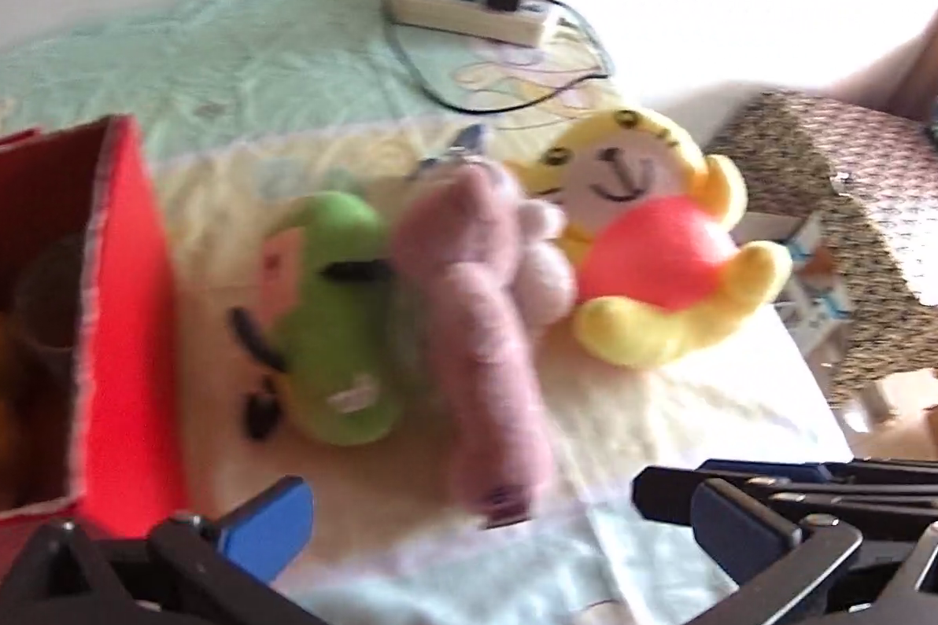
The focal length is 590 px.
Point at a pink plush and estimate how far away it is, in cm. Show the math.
Position in the image: (457, 239)
Edge pixels: (444, 183), (506, 523)
Size in pixels = sqrt((506 - 444)^2 + (523 - 183)^2) = 346 px
Physical size: about 15.0 cm
Distance = focal length * physical size / size in pixels = 590 * 15.0 / 346 = 25.6 cm
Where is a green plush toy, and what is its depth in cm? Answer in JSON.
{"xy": [326, 271], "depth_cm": 26.3}
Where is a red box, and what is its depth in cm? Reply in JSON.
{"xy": [116, 480], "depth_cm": 17.1}
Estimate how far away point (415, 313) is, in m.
0.269
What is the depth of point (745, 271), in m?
0.291
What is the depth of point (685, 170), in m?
0.332
